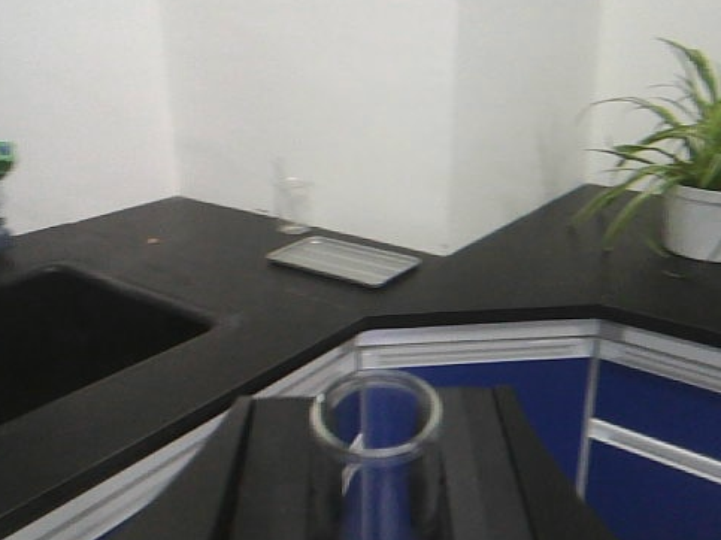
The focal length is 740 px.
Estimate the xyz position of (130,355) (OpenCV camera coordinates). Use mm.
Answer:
(-363, 136, 1177)

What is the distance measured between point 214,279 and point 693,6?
117.4 cm

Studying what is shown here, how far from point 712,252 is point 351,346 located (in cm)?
66.4

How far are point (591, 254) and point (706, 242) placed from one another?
0.189 meters

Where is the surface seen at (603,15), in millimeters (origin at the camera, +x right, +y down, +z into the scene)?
(557, -583, 1683)

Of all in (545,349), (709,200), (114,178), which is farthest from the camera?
(114,178)

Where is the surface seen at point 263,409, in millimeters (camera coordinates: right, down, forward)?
(-14, 20, 108)

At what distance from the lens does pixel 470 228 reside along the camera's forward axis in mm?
1345

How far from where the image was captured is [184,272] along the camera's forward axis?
1.213m

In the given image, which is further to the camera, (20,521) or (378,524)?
(20,521)

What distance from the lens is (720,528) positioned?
3.682ft

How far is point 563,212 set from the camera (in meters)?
1.562

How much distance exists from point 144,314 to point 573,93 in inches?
41.62

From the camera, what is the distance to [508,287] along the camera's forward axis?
1.157 m

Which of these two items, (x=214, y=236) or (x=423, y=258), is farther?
(x=214, y=236)

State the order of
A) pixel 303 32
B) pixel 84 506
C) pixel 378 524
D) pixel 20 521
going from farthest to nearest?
pixel 303 32
pixel 84 506
pixel 20 521
pixel 378 524

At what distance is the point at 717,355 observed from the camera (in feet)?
3.408

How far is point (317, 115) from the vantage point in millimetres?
1373

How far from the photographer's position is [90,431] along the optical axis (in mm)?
777

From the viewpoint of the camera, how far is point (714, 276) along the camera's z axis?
1.206 m

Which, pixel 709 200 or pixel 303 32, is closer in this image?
pixel 709 200

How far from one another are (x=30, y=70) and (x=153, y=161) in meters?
0.323

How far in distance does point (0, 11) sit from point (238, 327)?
74.2 centimetres
